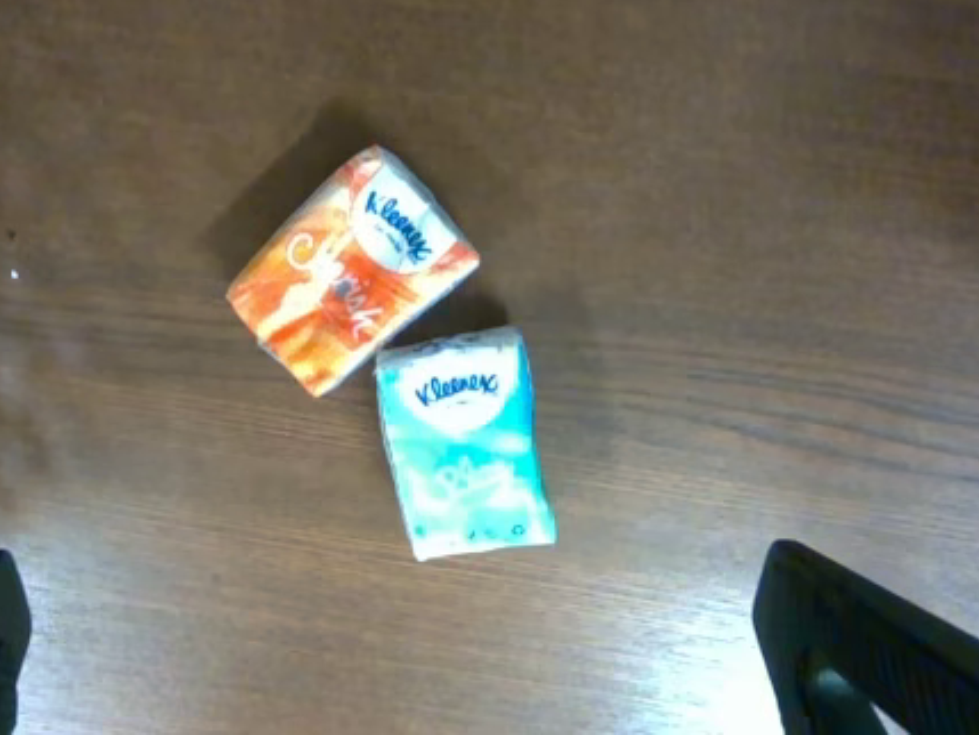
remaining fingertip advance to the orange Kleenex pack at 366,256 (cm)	16.5
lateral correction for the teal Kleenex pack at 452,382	right
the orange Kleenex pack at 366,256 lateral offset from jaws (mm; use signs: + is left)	10
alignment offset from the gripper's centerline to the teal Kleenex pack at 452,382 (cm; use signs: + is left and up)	-1.9, -5.6
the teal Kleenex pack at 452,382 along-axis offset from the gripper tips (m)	0.147
